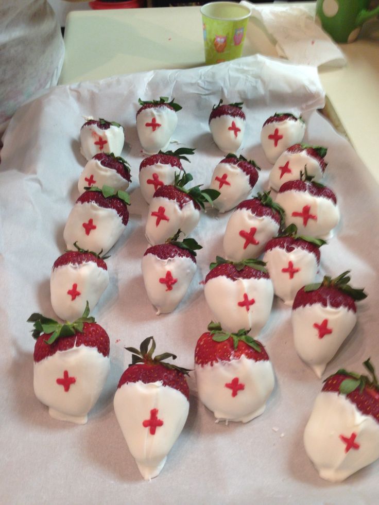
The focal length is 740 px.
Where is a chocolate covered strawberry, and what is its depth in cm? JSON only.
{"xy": [151, 406], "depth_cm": 33.0}
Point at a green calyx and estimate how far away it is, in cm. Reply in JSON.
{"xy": [58, 327], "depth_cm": 35.0}
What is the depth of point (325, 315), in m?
0.36
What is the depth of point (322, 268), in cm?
41.6
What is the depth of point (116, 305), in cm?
40.5
